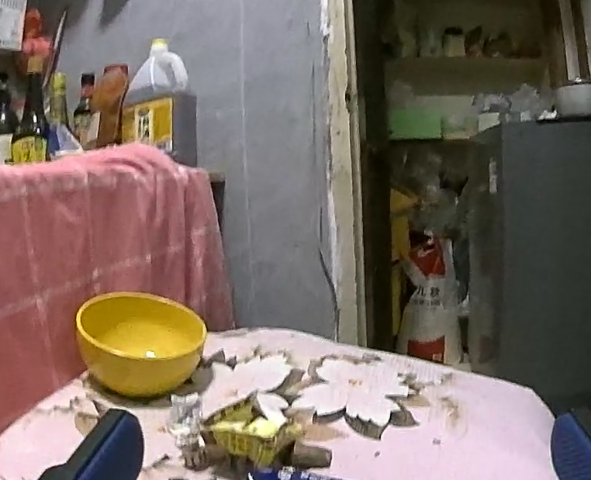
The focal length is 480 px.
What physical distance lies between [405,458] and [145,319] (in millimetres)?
334

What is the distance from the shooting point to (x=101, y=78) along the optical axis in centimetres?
87.6

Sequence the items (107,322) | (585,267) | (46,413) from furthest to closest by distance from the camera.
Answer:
(585,267), (107,322), (46,413)

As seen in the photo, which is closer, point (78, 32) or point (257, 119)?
point (257, 119)

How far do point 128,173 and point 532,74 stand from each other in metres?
1.94

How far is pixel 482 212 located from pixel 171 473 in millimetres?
1274

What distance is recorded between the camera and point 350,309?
89.4 cm

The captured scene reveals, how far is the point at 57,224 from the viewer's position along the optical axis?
1.533ft

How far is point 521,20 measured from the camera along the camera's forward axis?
6.032ft

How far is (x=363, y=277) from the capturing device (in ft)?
3.00

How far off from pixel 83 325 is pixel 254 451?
9.79 inches

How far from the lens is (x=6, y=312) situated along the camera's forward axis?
0.39 m

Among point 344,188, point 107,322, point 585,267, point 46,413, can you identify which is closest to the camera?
point 46,413

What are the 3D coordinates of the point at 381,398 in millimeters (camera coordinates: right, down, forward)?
(78, 145, 414)

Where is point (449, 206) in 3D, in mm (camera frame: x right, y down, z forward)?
(574, -131, 1724)

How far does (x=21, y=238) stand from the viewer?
0.42 metres

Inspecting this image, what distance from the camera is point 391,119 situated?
1931 mm

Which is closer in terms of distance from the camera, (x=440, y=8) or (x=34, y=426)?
(x=34, y=426)

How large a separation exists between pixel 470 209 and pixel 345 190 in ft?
2.89

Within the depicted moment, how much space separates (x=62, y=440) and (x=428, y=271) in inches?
60.57

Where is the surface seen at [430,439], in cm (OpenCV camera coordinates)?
(10.9, 16.2, 35.3)

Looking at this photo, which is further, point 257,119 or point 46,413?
point 257,119

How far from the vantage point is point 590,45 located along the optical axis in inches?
60.25
